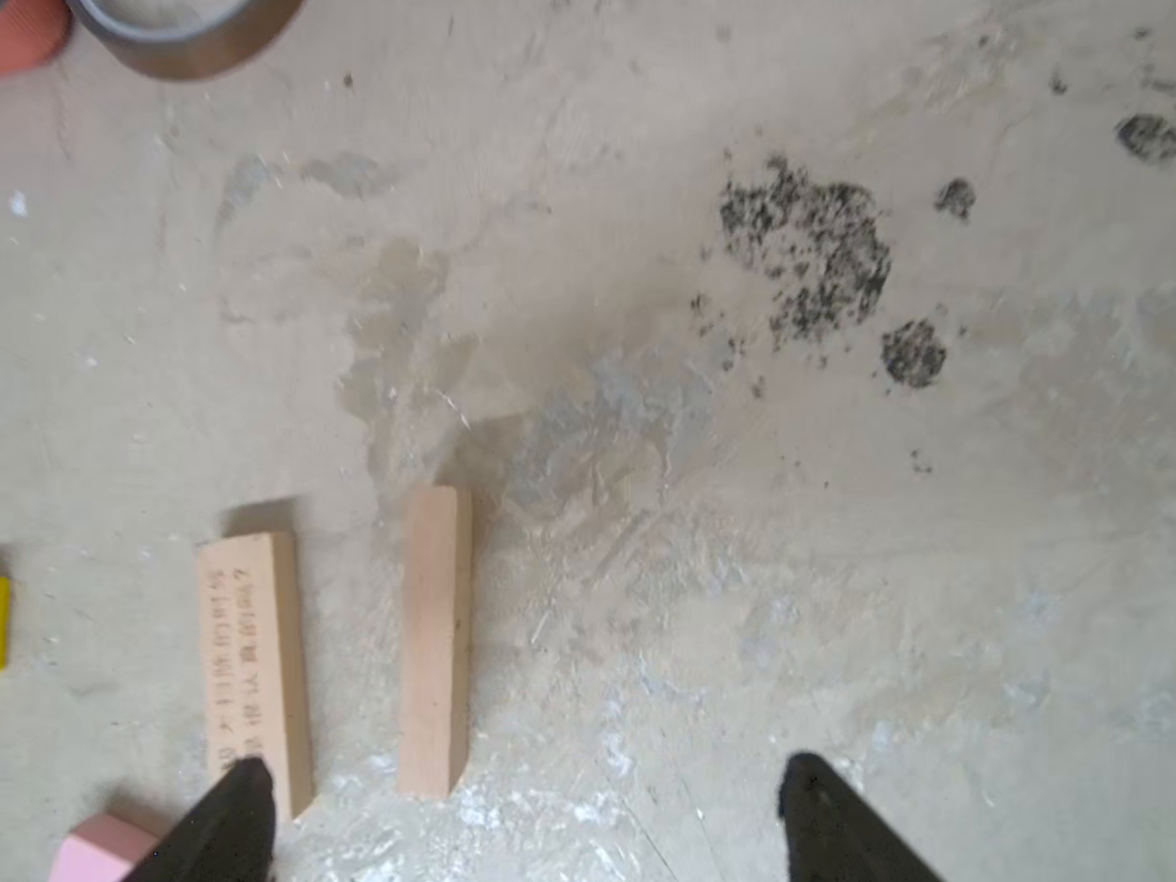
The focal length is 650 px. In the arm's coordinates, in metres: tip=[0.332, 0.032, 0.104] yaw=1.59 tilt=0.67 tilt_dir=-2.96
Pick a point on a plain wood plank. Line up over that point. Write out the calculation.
Plain wood plank: pixel (437, 579)
Where the gripper would land: (558, 677)
Offset right in the image ≈ -0.032 m
Offset up in the image ≈ 0.027 m
Image right, in the arm's axes = (cos(yaw), sin(yaw)) = (cos(1.59), sin(1.59)) = (-0.019, 1.000)
Image up, in the arm's axes = (-sin(yaw), cos(yaw)) = (-1.000, -0.019)
Move = offset right · image right + offset up · image up = -0.032 · (-0.019, 1.000) + 0.027 · (-1.000, -0.019) = (-0.026, -0.033) m
Target = tip + move = (0.332, 0.032) + (-0.026, -0.033) = (0.306, -0.001) m
Length of the move = √((-0.026)² + (-0.033)²) = 0.042 m
Lined up to begin with (within 0.02 m)? 0.042 ≥ 0.02, so no
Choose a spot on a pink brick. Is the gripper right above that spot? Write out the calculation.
Pink brick: pixel (109, 844)
Where the gripper would land: (558, 677)
Offset right in the image ≈ -0.129 m
Offset up in the image ≈ -0.043 m
Image right, in the arm's axes = (cos(yaw), sin(yaw)) = (cos(1.59), sin(1.59)) = (-0.019, 1.000)
Image up, in the arm's axes = (-sin(yaw), cos(yaw)) = (-1.000, -0.019)
Move = offset right · image right + offset up · image up = -0.129 · (-0.019, 1.000) + (-0.043) · (-1.000, -0.019) = (0.045, -0.128) m
Target = tip + move = (0.332, 0.032) + (0.045, -0.128) = (0.377, -0.096) m
Length of the move = √(0.045² + (-0.128)²) = 0.136 m
Lined up (within 0.02 m)? 0.136 ≥ 0.02, so no
